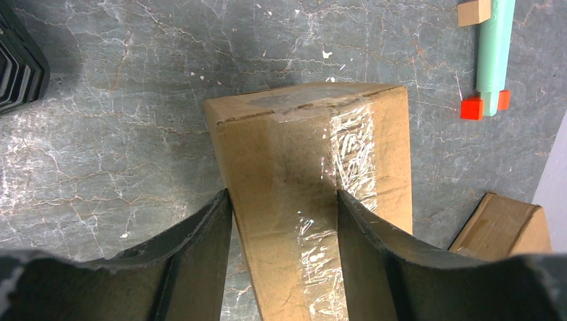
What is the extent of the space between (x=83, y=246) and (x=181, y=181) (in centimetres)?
8.0

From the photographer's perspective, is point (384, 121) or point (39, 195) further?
point (39, 195)

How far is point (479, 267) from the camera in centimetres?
4.1

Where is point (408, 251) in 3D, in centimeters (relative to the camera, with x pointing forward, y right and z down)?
(7.5, 3.1, 2.3)

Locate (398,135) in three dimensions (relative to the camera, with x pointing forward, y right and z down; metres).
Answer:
(0.148, 0.057, -0.013)

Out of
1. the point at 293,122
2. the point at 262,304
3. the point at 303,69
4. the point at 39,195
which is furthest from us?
the point at 303,69

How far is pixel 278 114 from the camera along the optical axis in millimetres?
124

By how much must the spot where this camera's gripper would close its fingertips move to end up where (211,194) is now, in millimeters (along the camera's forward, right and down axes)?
(94, -62, 10)

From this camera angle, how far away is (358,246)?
0.324ft

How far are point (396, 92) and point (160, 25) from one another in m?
0.16

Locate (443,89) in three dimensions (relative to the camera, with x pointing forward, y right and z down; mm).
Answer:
(367, 198, -91)

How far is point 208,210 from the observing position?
4.41 inches

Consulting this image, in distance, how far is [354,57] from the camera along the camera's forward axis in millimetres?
286

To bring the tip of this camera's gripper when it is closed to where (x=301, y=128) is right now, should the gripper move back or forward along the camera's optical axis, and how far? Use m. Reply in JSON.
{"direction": "back", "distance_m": 0.022}

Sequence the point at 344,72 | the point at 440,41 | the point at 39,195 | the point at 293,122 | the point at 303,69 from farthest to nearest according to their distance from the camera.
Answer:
the point at 440,41, the point at 344,72, the point at 303,69, the point at 39,195, the point at 293,122

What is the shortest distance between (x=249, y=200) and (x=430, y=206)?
35.8 cm

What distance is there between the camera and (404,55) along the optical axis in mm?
320

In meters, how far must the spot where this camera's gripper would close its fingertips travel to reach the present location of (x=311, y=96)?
0.06

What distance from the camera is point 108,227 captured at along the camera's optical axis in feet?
0.69

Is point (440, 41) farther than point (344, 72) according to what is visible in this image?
Yes

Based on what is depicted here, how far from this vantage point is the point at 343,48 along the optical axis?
0.909ft

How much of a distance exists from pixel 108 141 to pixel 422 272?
0.21 metres

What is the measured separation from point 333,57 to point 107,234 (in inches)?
9.45

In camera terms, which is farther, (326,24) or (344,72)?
(344,72)

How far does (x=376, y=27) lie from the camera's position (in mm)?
291

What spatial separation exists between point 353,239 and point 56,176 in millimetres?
195

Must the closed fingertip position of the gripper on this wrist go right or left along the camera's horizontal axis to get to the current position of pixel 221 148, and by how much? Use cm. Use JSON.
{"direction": "left", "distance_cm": 2.6}
